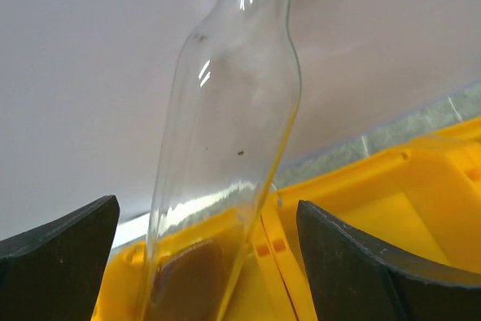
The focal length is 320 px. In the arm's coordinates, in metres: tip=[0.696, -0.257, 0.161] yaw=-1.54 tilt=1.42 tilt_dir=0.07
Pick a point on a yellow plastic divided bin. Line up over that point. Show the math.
Yellow plastic divided bin: at (384, 215)
Spot straight below the gripper: (252, 268)
Gap right in the image ≈ 0.104 m
Gap up in the image ≈ 0.034 m
Image right, in the arm's axes = (cos(yaw), sin(yaw)) = (cos(-1.54), sin(-1.54)) = (0.031, -1.000)
Image up, in the arm's axes = (-sin(yaw), cos(yaw)) = (1.000, 0.031)
Move = gap right · image right + gap up · image up = 0.104 · (0.031, -1.000) + 0.034 · (1.000, 0.031) = (0.037, -0.103) m
Goal = tip + move = (0.696, -0.257) + (0.037, -0.103) = (0.733, -0.360) m
Distance to move = √(0.037² + (-0.103)²) = 0.109 m
Already lined up (within 0.02 m)? 0.109 ≥ 0.02, so no
